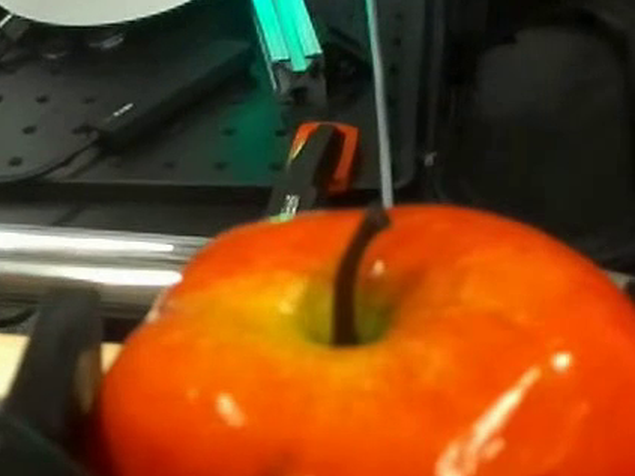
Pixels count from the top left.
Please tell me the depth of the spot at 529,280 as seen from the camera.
Approx. 5.6 in
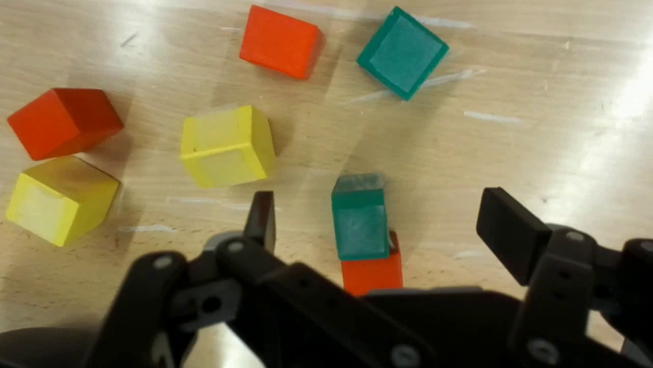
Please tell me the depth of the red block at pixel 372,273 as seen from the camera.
Approx. 8.2 in
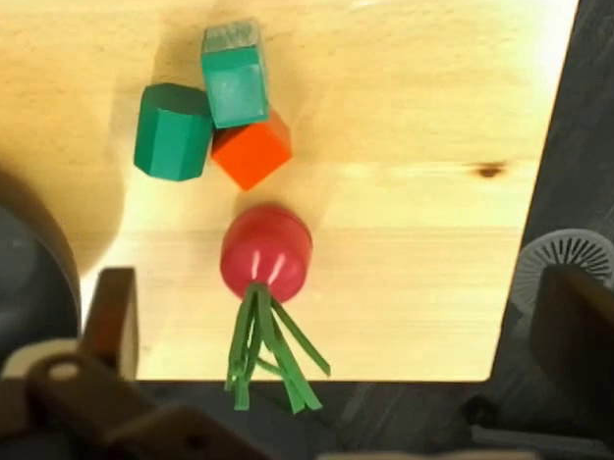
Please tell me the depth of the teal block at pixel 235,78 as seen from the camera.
Approx. 14.0 in
